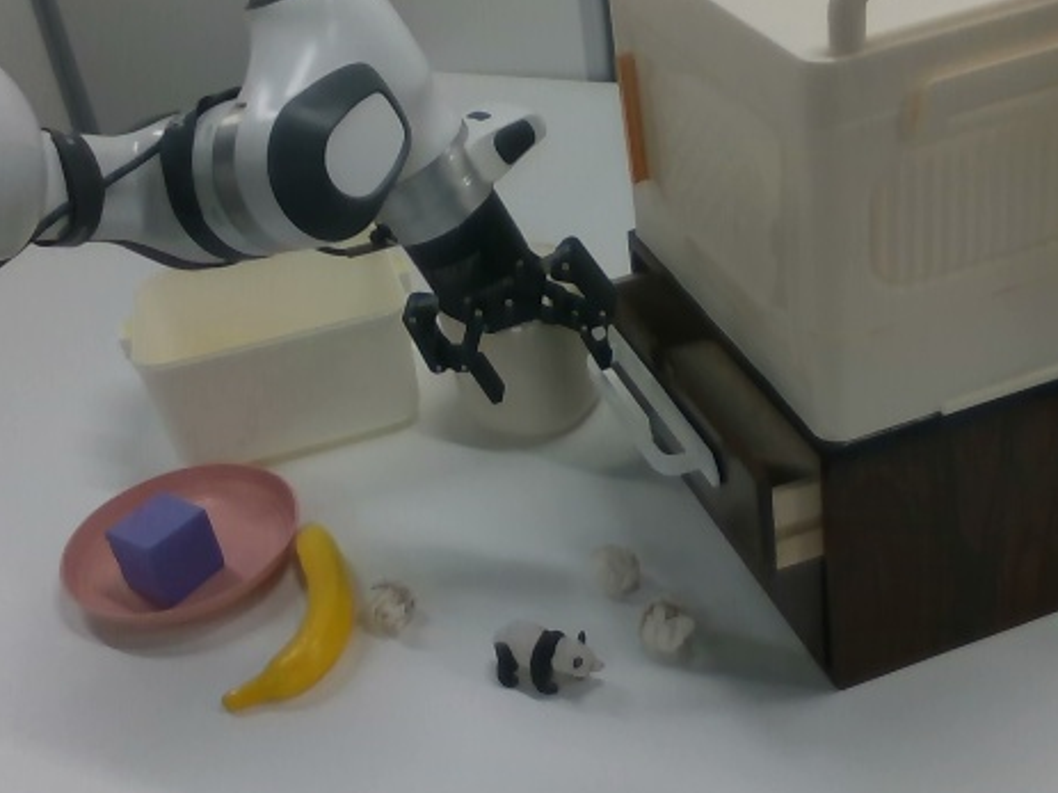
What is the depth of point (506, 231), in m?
0.942
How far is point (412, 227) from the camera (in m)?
0.904
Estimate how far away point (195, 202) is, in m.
0.819
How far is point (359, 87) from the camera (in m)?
0.813
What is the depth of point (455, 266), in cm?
93.1
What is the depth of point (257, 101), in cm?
80.0
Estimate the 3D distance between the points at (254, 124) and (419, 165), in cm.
12.3
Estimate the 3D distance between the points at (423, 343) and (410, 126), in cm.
19.7
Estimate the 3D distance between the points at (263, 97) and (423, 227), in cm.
14.7
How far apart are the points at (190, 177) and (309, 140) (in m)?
0.084
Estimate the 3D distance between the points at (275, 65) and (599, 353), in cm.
32.0
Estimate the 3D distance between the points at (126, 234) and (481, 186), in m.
0.226
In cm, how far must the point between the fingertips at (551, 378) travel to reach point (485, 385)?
5.0
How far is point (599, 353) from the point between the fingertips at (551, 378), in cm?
5.3
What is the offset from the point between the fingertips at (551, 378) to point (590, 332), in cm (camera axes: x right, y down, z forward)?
2.9, -3.3, -4.2
